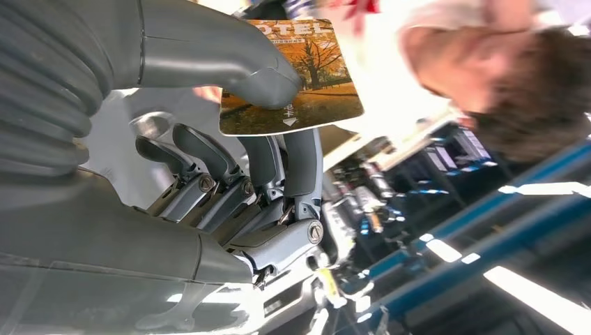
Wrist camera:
Which one is less deep in the scene, the spot at pixel (382, 190) or the spot at pixel (344, 283)?
[A] the spot at pixel (382, 190)
[B] the spot at pixel (344, 283)
[B] the spot at pixel (344, 283)
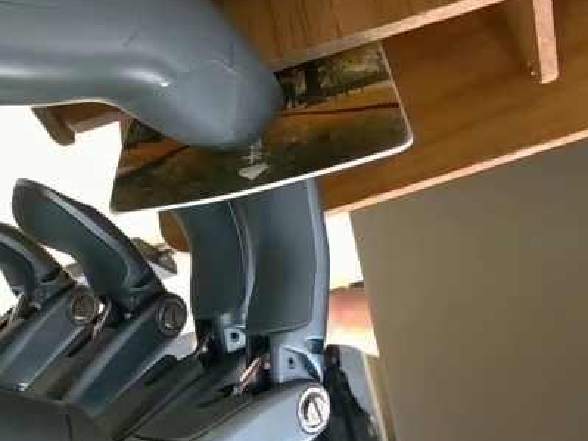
Which one is less deep in the scene, the spot at pixel (571, 230) or the spot at pixel (487, 102)?
[A] the spot at pixel (487, 102)
[B] the spot at pixel (571, 230)
[A] the spot at pixel (487, 102)
